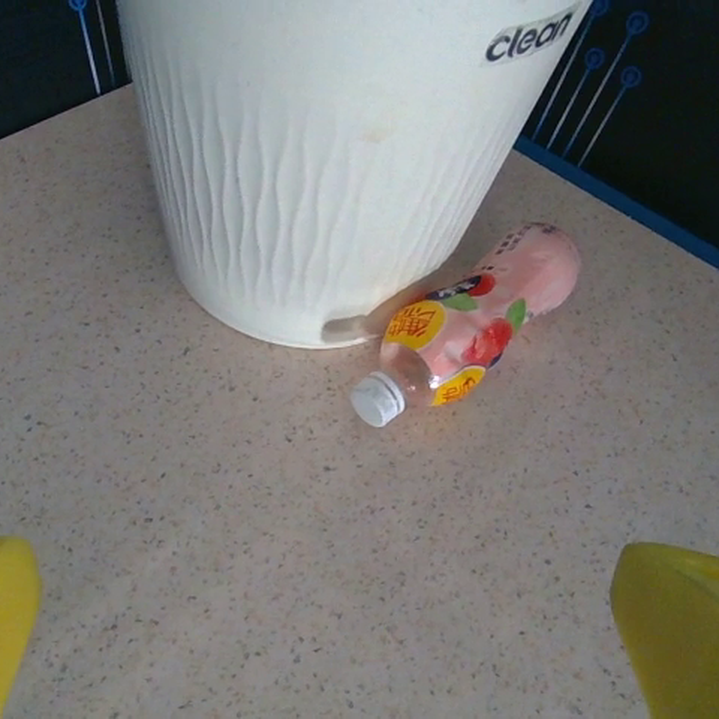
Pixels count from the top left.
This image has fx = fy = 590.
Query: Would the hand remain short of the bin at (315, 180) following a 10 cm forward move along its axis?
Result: yep
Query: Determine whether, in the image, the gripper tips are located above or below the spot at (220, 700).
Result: above
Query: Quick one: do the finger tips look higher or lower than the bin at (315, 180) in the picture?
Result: lower
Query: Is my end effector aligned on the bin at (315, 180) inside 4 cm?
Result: yep
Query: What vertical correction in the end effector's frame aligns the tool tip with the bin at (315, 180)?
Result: up 2.1 cm
